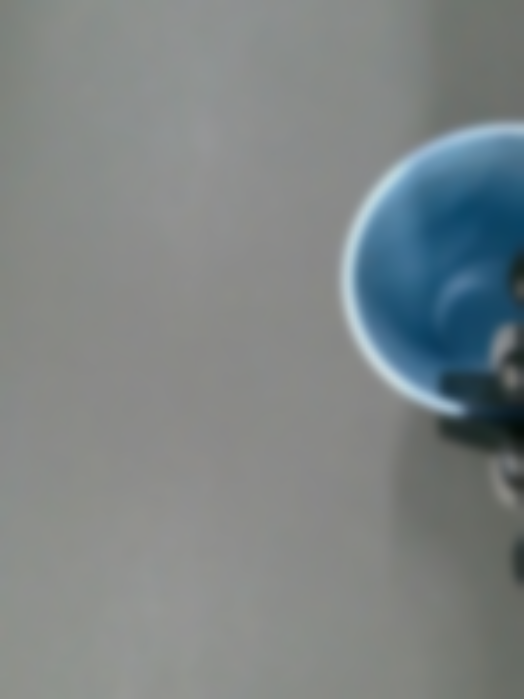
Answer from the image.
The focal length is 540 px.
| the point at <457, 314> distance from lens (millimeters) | 222 |
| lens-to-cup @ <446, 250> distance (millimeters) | 198 |
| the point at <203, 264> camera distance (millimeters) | 292 |
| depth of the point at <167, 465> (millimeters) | 276 |
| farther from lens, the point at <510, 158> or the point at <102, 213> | point at <102, 213> |
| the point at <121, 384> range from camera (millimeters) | 285 |
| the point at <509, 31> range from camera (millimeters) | 302 |
